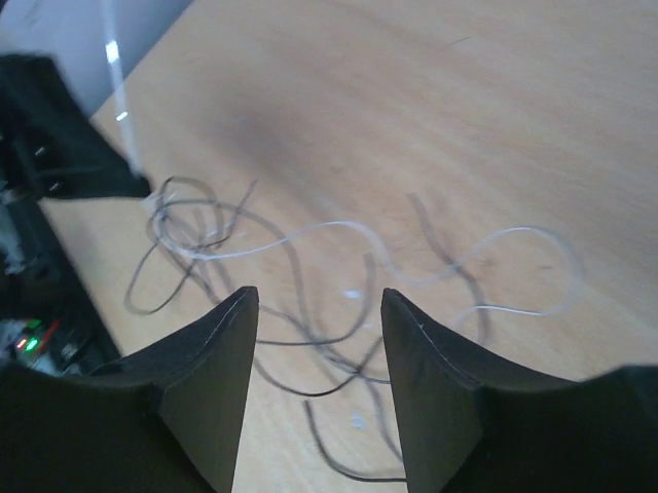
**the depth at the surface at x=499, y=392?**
roughly 5.4 cm

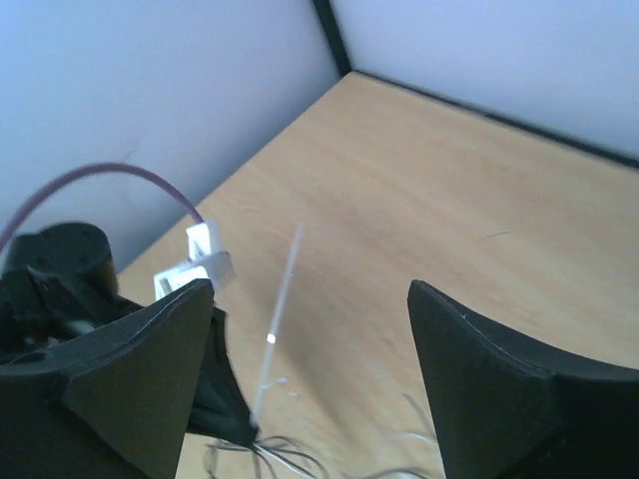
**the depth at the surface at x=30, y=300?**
roughly 29.7 cm

